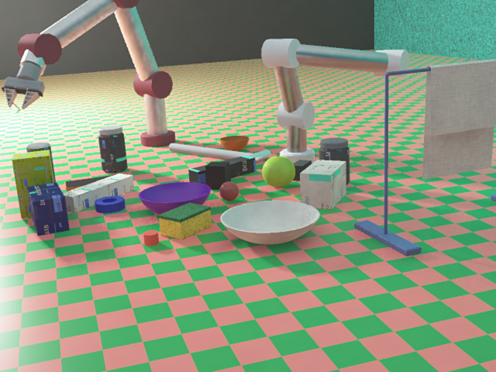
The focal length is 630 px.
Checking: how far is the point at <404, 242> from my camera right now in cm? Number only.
106
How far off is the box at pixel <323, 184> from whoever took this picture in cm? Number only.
128
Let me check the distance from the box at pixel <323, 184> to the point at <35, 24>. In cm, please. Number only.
374
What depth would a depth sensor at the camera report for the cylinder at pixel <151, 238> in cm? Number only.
114
